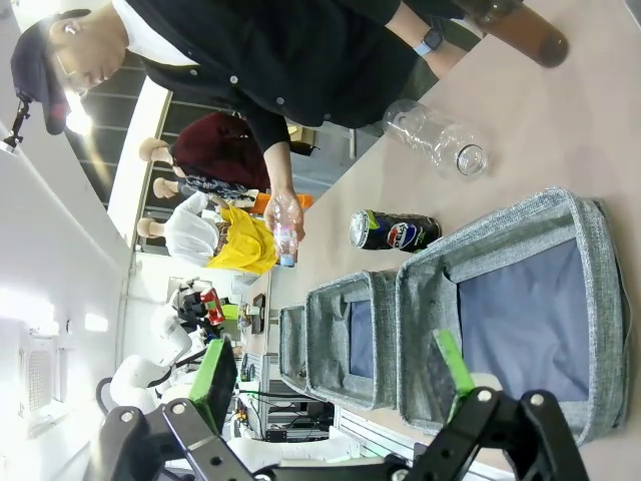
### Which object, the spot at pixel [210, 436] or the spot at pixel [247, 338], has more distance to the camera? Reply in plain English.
The spot at pixel [247, 338] lies farther out.

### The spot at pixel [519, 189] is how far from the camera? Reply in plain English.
It's about 39.0 cm away.

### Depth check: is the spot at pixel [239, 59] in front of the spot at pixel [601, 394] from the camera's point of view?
no

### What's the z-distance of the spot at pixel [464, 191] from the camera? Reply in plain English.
It's roughly 49.0 cm from the lens.

